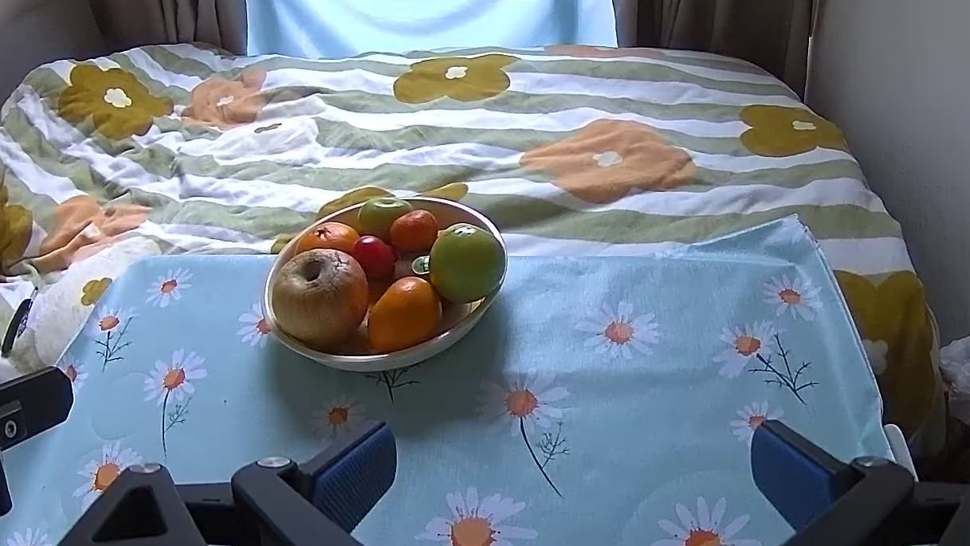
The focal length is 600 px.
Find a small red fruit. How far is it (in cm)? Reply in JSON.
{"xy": [375, 254], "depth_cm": 43.9}
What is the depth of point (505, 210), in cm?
85.7
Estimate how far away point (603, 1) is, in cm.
160.5
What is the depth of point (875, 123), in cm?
114.7
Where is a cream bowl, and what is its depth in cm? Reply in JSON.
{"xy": [349, 360], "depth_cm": 38.0}
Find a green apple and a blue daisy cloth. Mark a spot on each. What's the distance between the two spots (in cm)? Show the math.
Green apple: pixel (467, 261), depth: about 40.7 cm
Blue daisy cloth: pixel (623, 371), depth: about 42.2 cm
Gap in the image plane: about 13.4 cm
Depth gap = 42.2 - 40.7 = 1.5 cm
Distance = sqrt(gap in the image plane^2 + depth gap^2) = sqrt(13.4^2 + 1.5^2) = 13.5 cm
